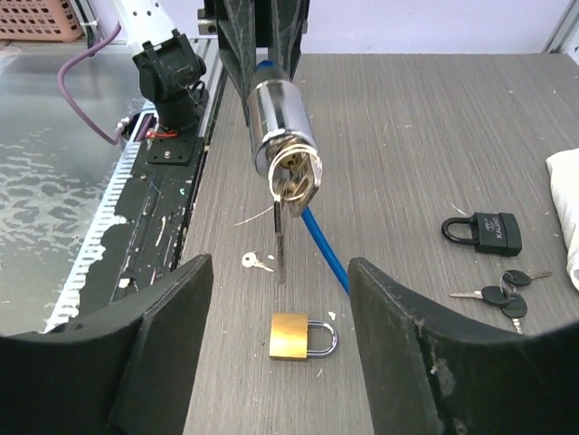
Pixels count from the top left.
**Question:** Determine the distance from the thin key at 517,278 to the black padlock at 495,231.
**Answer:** 61 mm

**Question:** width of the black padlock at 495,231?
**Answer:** 52 mm

